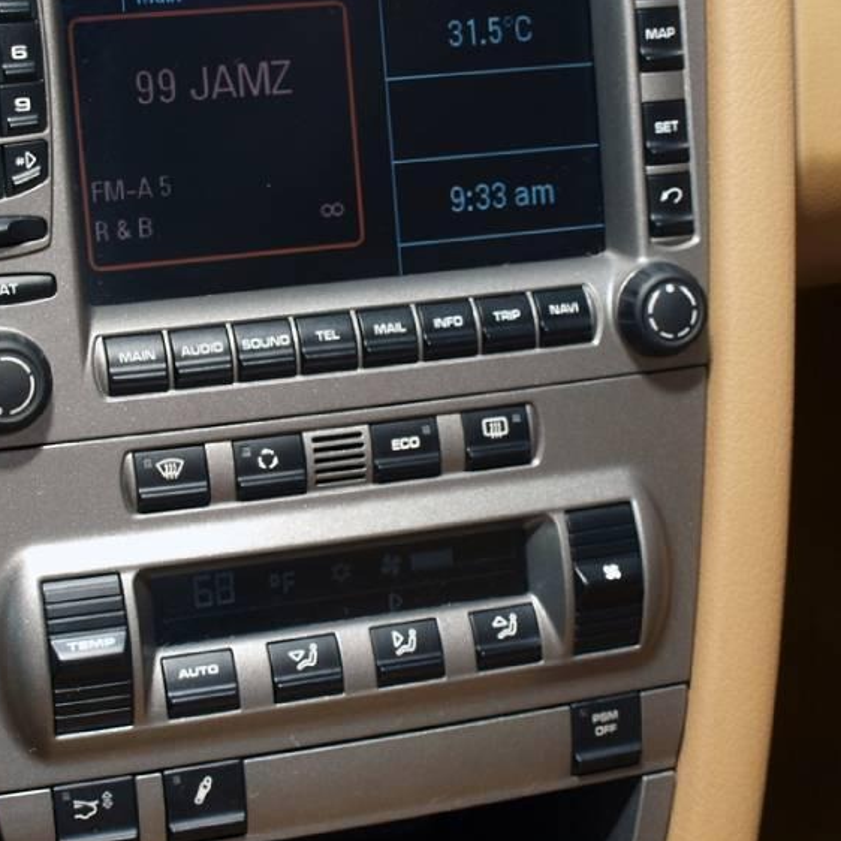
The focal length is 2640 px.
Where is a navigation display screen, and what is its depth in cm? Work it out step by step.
Pixel: (334, 126)
Endpoints: (77, 144), (596, 108)
Size in pixels = √((596 - 77)² + (144 - 108)²) = 520 px
True size ≈ 12.7 cm
Distance from the camera = focal length × true size / size in pixels = 2640 × 12.7 / 520 = 64.5 cm
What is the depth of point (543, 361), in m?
0.657
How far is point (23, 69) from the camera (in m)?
0.612
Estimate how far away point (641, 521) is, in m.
0.669
